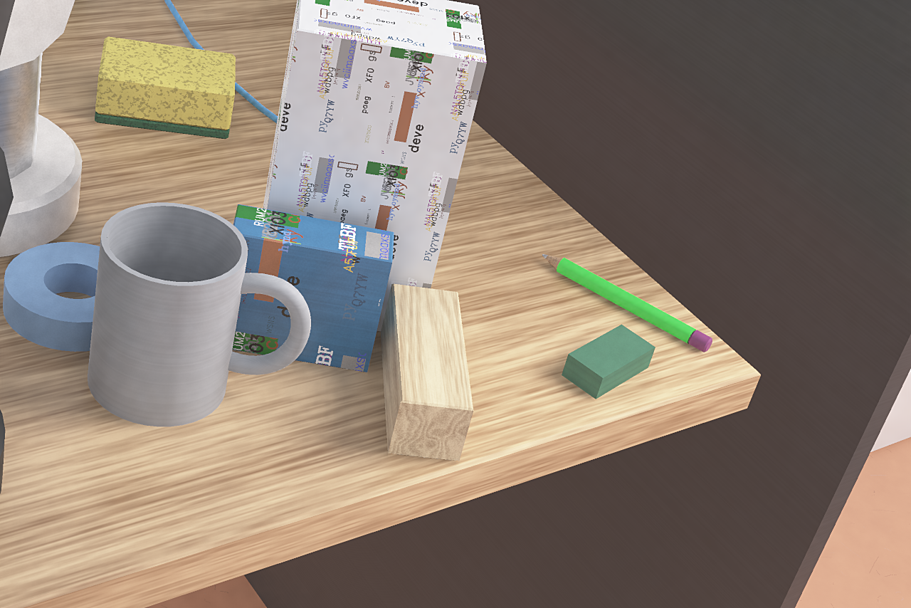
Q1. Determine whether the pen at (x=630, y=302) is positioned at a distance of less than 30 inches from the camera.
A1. No.

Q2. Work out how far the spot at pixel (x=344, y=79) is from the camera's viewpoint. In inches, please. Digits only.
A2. 30.4

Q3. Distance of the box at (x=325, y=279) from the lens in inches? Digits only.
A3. 31.4

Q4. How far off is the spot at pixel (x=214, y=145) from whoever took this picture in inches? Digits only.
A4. 39.0

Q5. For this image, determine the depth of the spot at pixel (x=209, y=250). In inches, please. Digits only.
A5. 30.6

